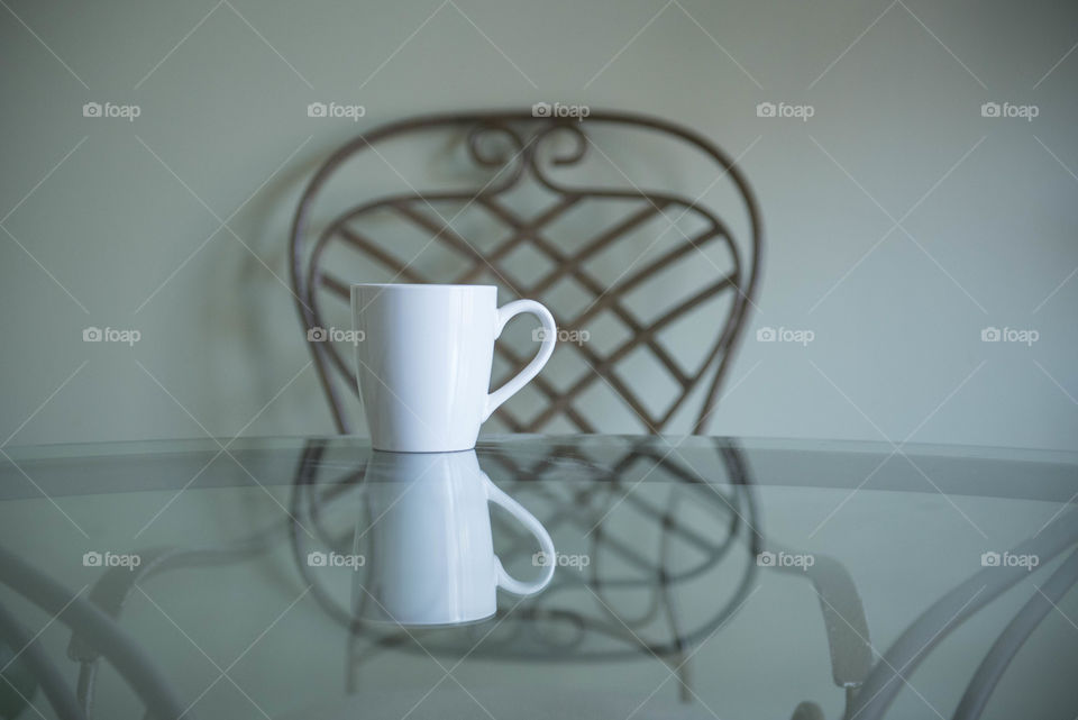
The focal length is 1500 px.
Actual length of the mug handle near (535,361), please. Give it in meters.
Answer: About 0.079 m
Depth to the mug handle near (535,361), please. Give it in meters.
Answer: About 0.919 m
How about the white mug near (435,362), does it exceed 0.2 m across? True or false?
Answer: False
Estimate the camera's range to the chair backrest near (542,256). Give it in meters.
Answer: About 1.450 m
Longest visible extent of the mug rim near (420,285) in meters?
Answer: About 0.085 m
